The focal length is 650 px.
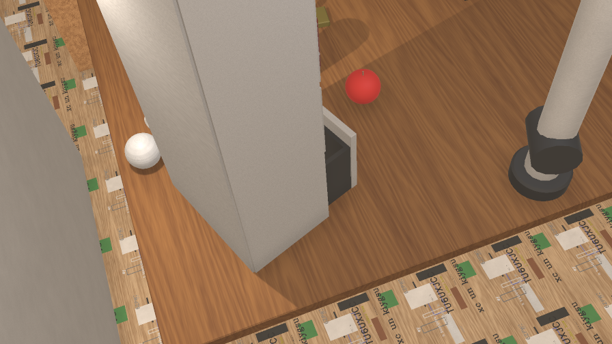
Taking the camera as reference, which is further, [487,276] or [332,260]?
[487,276]

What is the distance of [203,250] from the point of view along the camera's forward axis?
1.120 m

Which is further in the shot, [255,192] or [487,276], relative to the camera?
[487,276]

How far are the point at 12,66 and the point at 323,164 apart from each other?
1.131 meters

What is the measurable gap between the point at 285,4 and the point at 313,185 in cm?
37.3

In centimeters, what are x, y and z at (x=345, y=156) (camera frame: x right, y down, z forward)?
(6.6, -2.5, 107.5)

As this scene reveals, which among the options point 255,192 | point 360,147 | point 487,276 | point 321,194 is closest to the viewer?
point 255,192

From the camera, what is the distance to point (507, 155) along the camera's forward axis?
119.2cm

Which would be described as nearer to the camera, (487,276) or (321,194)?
(321,194)

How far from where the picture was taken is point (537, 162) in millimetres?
1053

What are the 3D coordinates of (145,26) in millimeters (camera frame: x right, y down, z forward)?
(-181, -165, 740)

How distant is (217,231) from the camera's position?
112.6 centimetres

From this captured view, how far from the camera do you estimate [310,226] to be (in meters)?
1.119

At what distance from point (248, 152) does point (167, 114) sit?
0.459ft

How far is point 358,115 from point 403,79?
0.129 m

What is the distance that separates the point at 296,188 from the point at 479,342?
3.566ft

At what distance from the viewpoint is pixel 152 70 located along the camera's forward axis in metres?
0.833

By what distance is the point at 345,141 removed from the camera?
1.068 m

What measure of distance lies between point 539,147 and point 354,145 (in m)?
0.293

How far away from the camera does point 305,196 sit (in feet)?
3.407

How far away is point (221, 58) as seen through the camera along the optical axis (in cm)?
70.8

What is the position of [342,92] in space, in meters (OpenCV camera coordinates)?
(0.073, -0.159, 1.306)

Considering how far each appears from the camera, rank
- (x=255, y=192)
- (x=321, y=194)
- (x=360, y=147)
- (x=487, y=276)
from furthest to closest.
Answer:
(x=487, y=276), (x=360, y=147), (x=321, y=194), (x=255, y=192)
